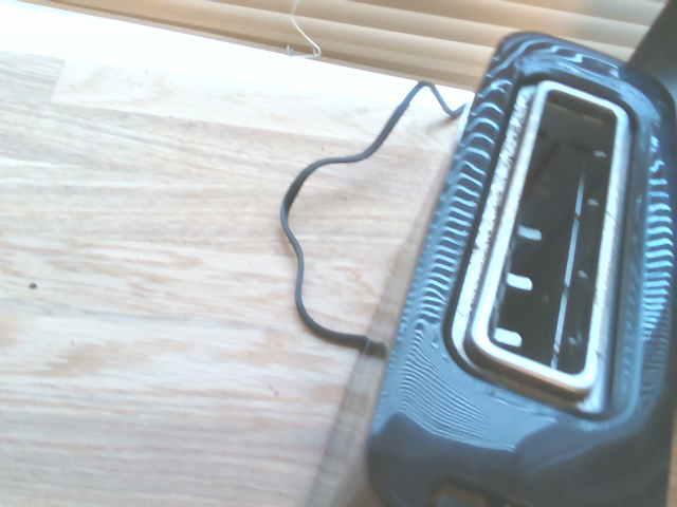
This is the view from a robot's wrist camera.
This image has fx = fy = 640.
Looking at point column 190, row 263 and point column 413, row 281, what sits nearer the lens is point column 413, row 281.
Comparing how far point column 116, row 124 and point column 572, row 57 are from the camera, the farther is point column 116, row 124.
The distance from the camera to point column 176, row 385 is 323 millimetres.
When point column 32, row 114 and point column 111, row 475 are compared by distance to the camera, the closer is point column 111, row 475.
